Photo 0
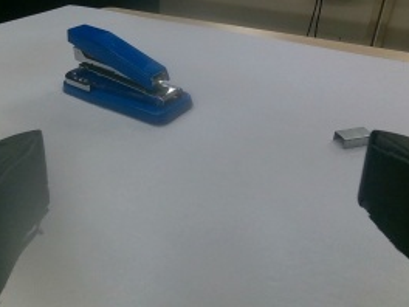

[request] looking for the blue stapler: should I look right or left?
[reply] left
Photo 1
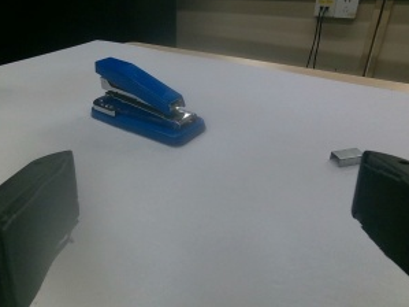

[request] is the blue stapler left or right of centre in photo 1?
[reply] left
